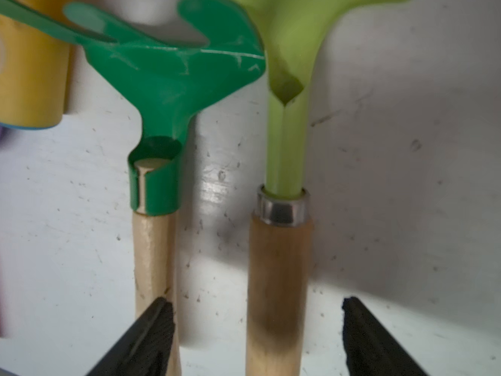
Prompt: Which vertical edge of the frame is the closest one to the dark green rake at pixel <172, 75>, left or right?
Response: Left

Prompt: Rotating the picture 90 degrees counterclockwise, which would sit farther left, the dark green rake at pixel <172, 75> or the metal collar at pixel <282, 207>?
Response: The dark green rake

Prompt: Which is horizontally closer to the image's left edge, the lime-green rake at pixel <286, 59> or the dark green rake at pixel <172, 75>?
Response: The dark green rake

